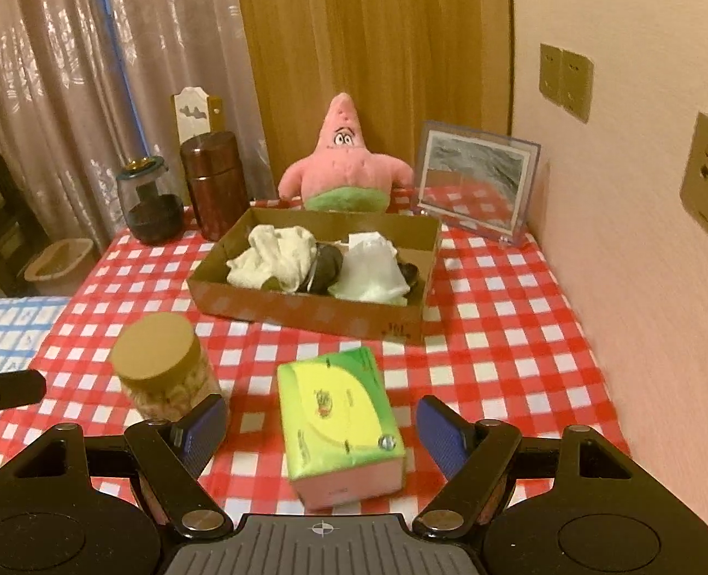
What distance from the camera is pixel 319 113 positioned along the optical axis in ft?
2.450

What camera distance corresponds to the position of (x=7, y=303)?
1.114 meters

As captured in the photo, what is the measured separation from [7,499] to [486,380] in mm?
469

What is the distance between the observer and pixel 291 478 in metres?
0.298

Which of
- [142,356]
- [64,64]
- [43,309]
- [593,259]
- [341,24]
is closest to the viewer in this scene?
[142,356]

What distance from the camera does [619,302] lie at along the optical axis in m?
0.409

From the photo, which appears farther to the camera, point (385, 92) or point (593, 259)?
point (385, 92)

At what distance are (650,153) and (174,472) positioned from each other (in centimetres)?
45.6

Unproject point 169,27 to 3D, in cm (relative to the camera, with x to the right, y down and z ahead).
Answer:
(-71.2, -106.0, 127.4)

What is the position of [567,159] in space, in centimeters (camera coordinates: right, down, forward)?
(31.8, -19.1, 52.6)

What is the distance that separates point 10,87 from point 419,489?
2.353 metres

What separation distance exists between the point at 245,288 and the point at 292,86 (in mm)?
434

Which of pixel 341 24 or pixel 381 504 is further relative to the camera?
pixel 341 24

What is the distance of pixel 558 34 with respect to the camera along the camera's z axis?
459 mm

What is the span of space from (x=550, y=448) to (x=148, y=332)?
382mm

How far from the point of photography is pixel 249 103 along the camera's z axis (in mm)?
1514

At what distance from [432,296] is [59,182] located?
81.59 inches

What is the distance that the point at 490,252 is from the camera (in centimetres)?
65.1

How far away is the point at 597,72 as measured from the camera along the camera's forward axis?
38.7 cm

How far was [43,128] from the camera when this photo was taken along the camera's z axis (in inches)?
57.80

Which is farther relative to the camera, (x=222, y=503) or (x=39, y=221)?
(x=39, y=221)

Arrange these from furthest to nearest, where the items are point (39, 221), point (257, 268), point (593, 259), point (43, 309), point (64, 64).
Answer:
point (39, 221) → point (64, 64) → point (43, 309) → point (257, 268) → point (593, 259)

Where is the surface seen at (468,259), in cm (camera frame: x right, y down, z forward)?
(18.4, -4.5, 63.9)
